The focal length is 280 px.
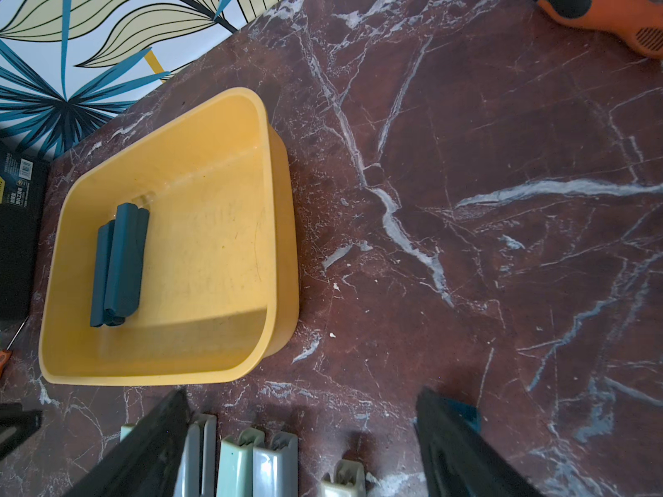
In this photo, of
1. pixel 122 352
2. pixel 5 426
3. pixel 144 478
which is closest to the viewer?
pixel 144 478

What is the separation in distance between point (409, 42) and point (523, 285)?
0.231m

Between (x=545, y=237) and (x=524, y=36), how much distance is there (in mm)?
157

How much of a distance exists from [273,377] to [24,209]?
0.644 m

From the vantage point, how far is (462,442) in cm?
7.5

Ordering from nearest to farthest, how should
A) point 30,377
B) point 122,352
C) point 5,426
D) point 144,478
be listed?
point 144,478 → point 5,426 → point 122,352 → point 30,377

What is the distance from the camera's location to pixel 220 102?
268mm

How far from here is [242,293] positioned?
0.965ft

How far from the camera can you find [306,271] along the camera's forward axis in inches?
10.84

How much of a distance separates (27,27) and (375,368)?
638 millimetres

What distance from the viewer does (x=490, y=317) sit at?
21.6 cm

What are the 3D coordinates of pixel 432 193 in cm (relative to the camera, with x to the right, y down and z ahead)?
(8.3, -4.3, 24.7)

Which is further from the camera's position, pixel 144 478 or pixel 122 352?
pixel 122 352

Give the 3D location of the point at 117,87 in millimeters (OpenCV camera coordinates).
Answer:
(-395, -277, 467)

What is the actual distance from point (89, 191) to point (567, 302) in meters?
0.534

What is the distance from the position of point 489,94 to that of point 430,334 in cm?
18.9

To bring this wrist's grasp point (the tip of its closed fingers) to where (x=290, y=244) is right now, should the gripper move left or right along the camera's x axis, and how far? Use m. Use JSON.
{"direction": "left", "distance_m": 0.027}

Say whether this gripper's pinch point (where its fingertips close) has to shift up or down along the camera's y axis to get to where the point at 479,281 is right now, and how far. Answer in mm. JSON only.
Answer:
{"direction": "up", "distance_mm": 26}

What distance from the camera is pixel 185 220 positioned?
348 millimetres

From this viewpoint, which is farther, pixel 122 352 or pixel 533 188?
pixel 122 352

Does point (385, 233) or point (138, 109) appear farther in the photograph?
point (138, 109)

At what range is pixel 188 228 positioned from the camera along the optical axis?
1.124ft

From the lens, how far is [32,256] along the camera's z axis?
49.4 centimetres

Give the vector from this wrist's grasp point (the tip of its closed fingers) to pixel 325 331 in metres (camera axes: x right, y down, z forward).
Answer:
(0.004, 0.021, 0.162)

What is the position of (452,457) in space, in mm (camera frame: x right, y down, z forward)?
(31, 51, 78)

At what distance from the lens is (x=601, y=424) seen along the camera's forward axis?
18.7cm

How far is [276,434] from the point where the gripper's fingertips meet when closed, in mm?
192
